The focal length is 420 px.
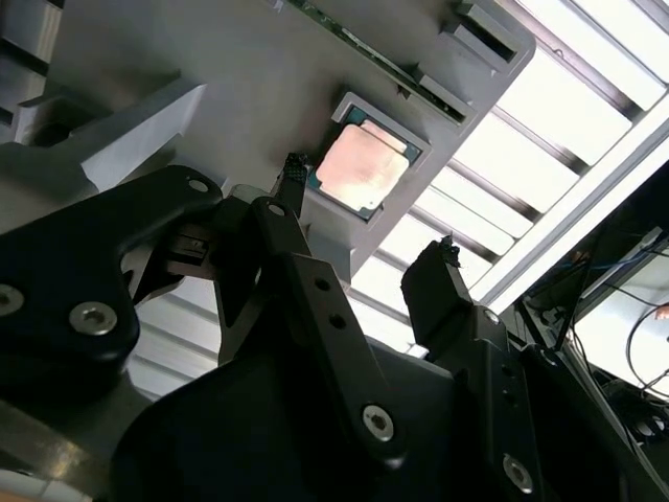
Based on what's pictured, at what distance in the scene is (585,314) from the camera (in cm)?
123.7

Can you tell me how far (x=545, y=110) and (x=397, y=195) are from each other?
97 mm

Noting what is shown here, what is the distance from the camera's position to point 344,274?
0.835 ft

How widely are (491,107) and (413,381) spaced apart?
0.19m

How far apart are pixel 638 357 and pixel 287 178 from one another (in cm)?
161.5

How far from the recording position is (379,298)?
0.32 meters

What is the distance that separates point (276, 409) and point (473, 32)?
0.19 m

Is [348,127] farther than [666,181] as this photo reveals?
No

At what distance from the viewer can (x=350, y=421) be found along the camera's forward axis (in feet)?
0.20

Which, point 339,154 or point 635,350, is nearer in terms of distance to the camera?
point 339,154

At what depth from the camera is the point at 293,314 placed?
80 mm

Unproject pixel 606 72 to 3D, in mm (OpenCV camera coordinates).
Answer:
(151, -97, 226)

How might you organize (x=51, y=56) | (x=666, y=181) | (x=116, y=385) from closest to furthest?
(x=116, y=385) → (x=51, y=56) → (x=666, y=181)

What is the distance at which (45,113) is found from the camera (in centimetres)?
21.3

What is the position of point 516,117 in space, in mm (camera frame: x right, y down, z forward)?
(107, -77, 240)

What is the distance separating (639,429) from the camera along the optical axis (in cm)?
164.5

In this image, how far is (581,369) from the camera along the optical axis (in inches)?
42.25

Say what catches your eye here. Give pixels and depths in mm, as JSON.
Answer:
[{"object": "cpu", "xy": [369, 166], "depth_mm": 235}]
